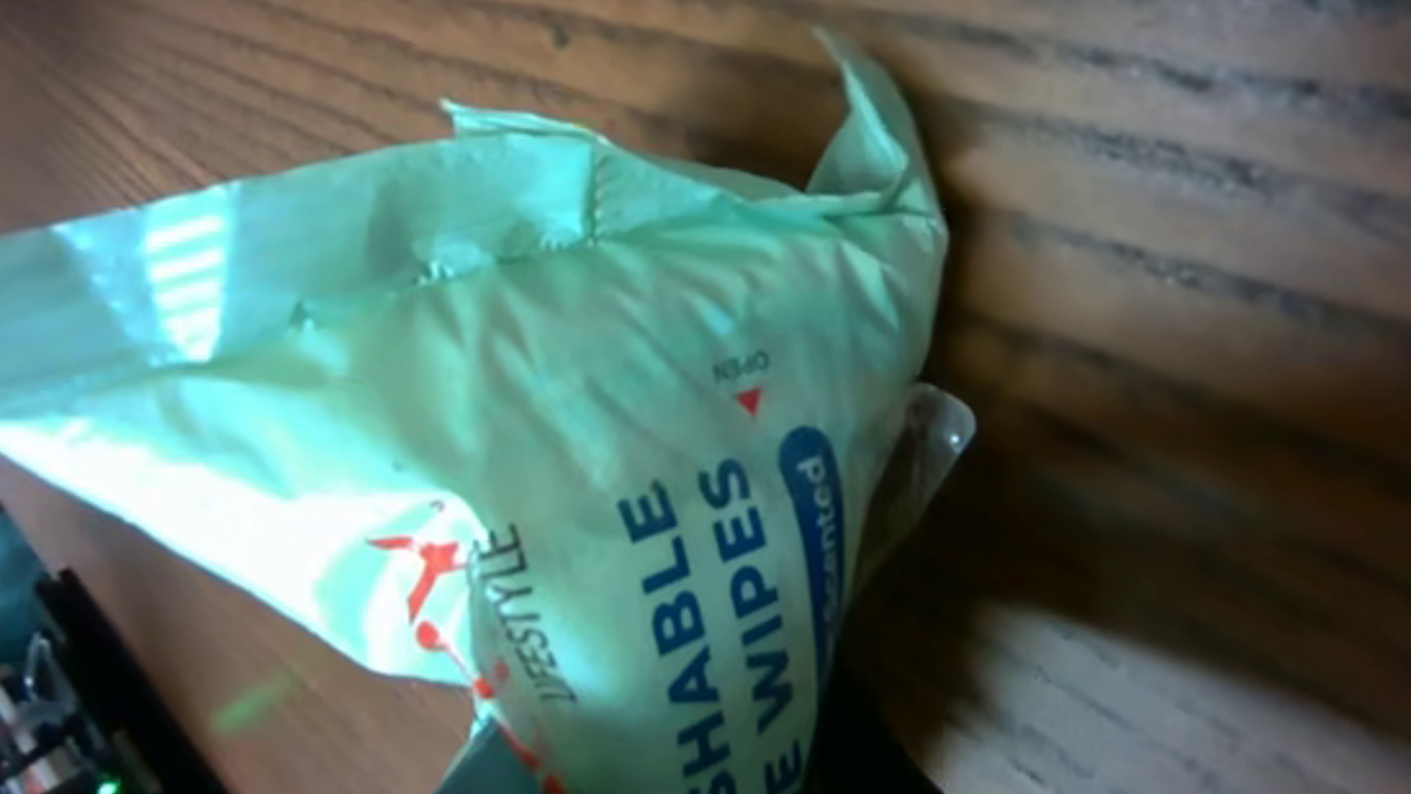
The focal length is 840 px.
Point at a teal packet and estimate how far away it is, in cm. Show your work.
Pixel: (476, 379)
Opposite edges: (396, 150), (504, 741)
Size in pixels = sqrt((504 - 396)**2 + (741 - 150)**2) = 601 px
Real size ~ 4.6 cm
Depth = focal length * real size / size in pixels = 840 * 4.6 / 601 = 6.4 cm
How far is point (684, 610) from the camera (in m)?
0.063
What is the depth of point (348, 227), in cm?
6.6
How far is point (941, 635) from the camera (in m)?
0.099
